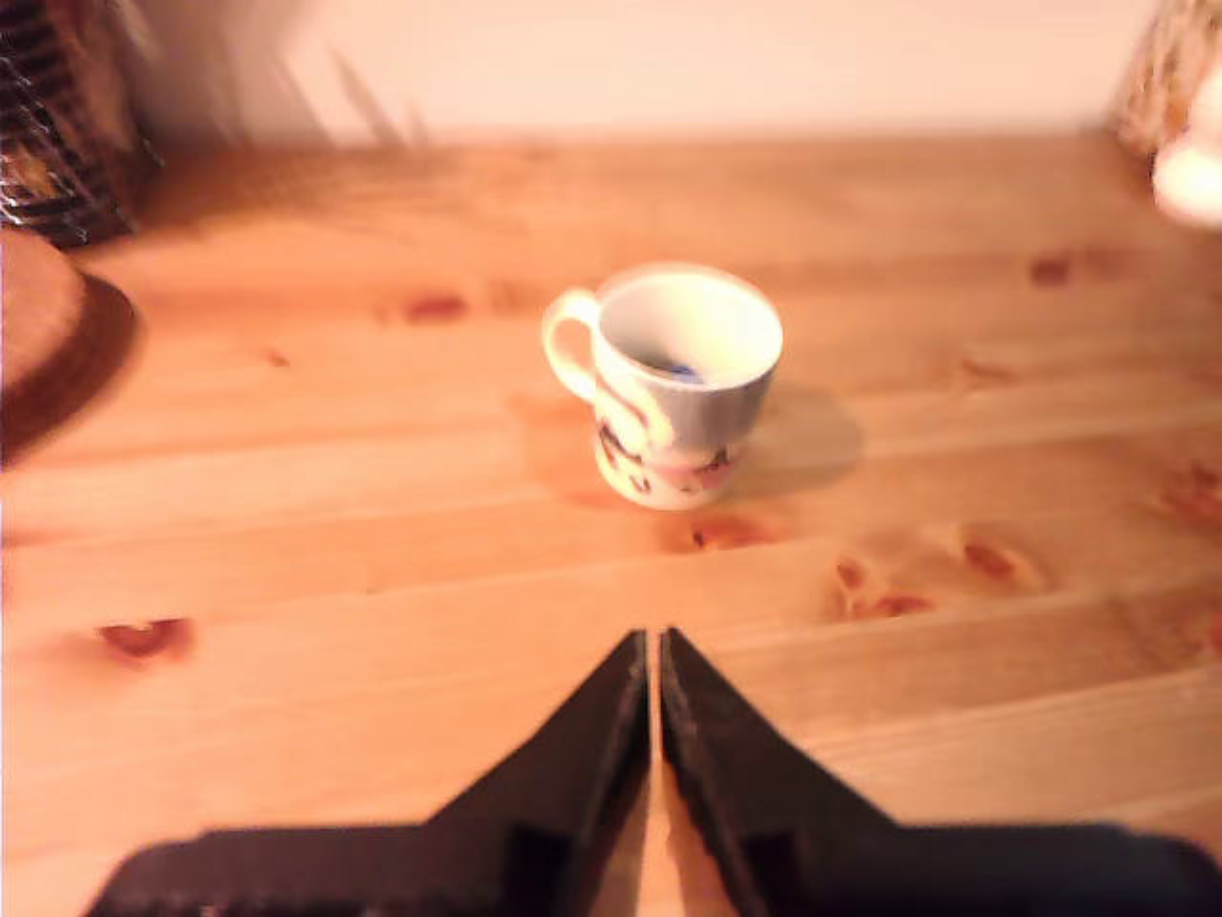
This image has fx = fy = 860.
- From the coffee cup at (671, 383), how far is the worktop at (344, 554), in centimeters?
- 15.8 cm
- Camera distance of the coffee cup at (671, 383), in centimeters?
- 34.4 cm
- Before I do anything, I need to know how wide the coffee cup at (671, 383) is. I need it in centimeters.
- 8.8 cm
- Please report the distance between the lens and the worktop at (344, 554). I need it in centimeters.
- 37.1 cm
